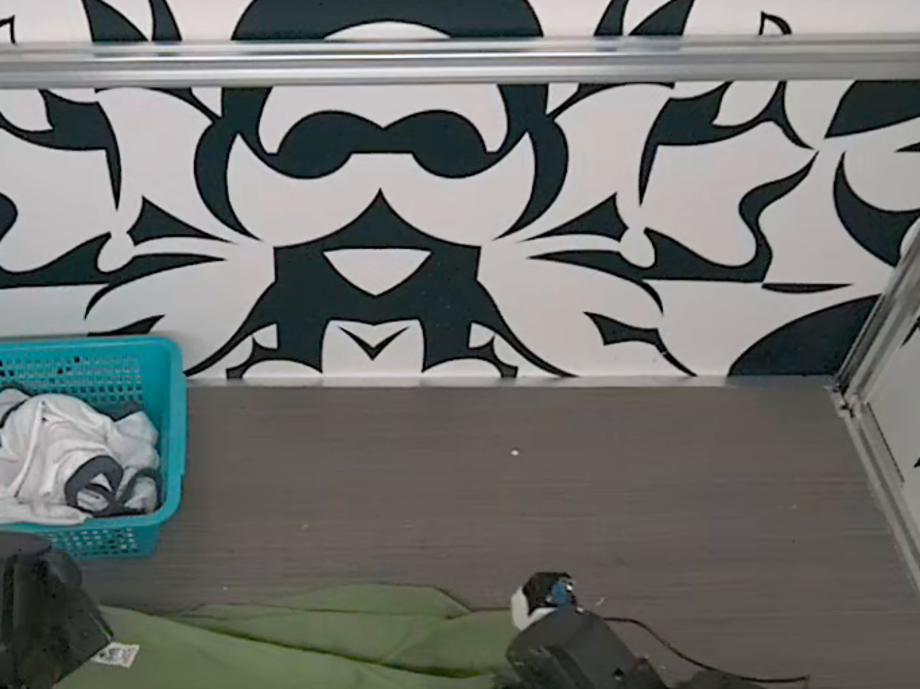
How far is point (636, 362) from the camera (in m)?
1.268
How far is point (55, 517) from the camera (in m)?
0.967
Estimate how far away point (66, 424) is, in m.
1.018
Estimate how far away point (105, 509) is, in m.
0.994
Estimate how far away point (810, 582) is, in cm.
106.1
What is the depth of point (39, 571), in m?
0.628
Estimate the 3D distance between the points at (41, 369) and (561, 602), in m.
0.773
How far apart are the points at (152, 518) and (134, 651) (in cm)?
14.3
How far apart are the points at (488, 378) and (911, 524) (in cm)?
51.2
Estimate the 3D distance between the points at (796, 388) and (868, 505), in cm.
18.7
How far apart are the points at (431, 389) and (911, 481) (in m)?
0.570
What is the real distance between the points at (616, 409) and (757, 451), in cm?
17.1
